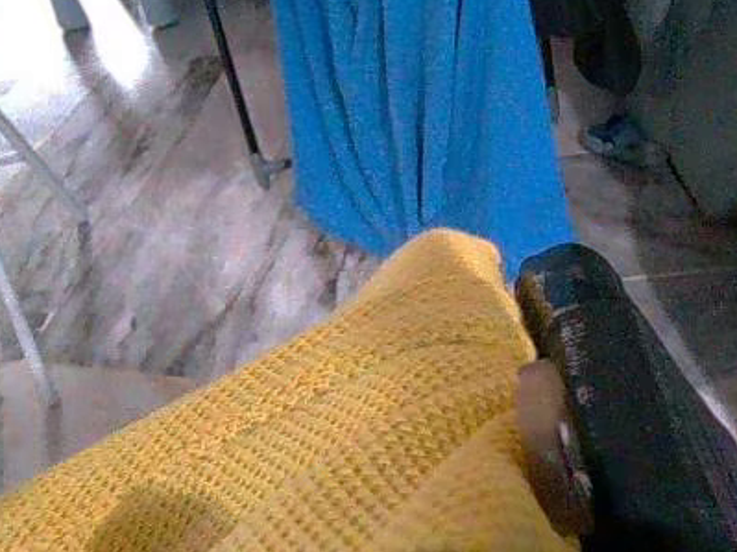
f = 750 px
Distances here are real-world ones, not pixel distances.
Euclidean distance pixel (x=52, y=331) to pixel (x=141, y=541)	124.2 cm
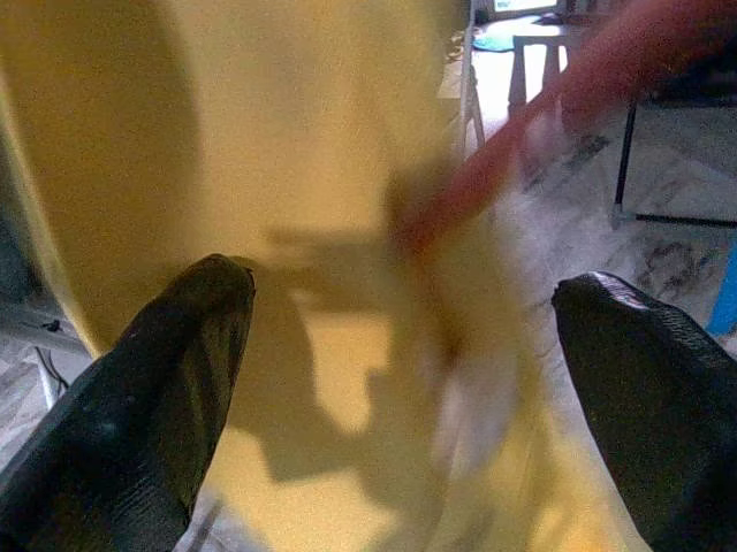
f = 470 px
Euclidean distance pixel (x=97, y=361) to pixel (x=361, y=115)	6.7 cm
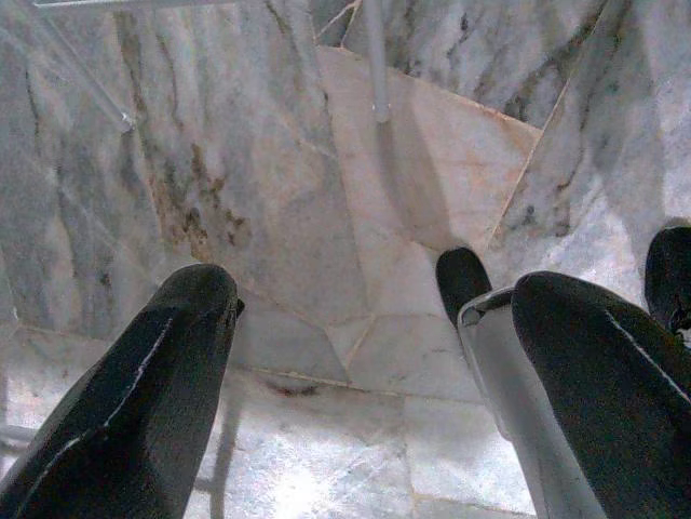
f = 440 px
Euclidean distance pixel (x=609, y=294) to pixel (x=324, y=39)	64.2 cm
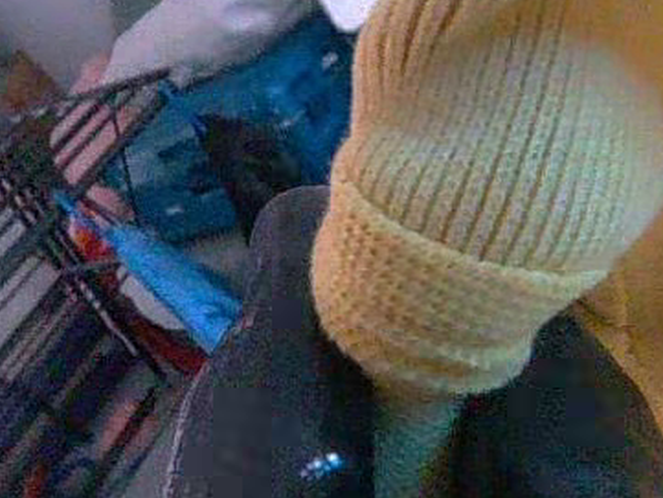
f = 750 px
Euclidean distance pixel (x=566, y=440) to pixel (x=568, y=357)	0.8 cm
